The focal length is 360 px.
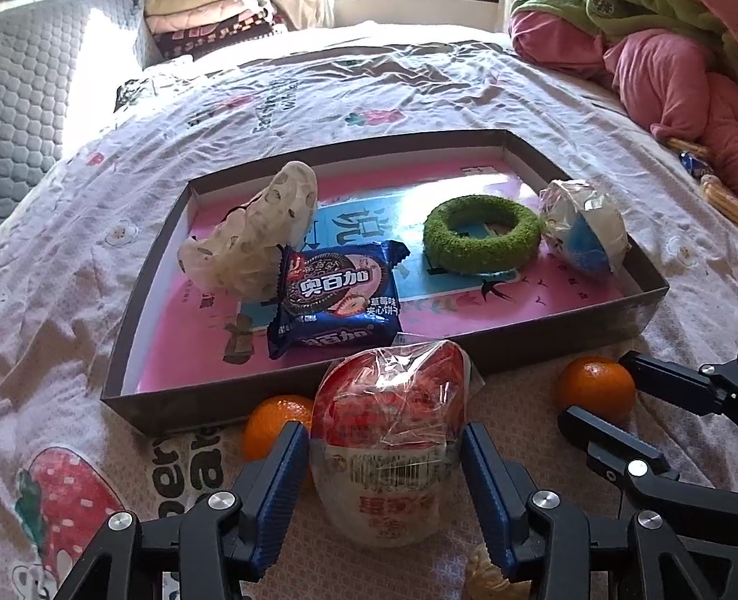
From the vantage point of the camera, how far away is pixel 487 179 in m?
0.289

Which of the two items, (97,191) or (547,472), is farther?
(97,191)

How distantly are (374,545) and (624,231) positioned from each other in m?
0.200

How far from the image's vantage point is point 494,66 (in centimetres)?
59.5

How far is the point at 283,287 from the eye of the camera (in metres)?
0.185

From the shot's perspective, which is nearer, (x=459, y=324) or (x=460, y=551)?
(x=460, y=551)

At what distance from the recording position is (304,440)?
0.107 m

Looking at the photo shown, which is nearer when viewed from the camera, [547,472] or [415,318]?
[547,472]

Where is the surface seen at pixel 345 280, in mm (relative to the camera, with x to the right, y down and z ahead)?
(-11, -10, 179)

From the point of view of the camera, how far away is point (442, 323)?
7.32 inches

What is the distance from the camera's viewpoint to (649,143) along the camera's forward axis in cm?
41.5

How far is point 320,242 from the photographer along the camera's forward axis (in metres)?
0.245

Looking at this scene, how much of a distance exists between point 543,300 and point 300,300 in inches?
5.21

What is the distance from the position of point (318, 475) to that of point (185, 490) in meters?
0.078

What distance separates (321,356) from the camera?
0.175 m

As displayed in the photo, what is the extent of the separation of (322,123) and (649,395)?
1.414ft

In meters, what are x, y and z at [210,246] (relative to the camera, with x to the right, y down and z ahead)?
(-0.089, -0.032, 0.189)

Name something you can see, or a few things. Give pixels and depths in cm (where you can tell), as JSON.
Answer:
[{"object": "dark box tray", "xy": [646, 310], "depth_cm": 15.5}, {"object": "blue cookie pack", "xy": [341, 292], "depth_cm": 17.4}, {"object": "green ring", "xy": [482, 233]}, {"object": "white perforated pouch", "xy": [253, 228], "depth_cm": 18.9}, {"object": "walnut", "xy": [491, 580], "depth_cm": 9.2}, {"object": "wrapped blue-white ball", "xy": [588, 228], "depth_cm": 16.7}]
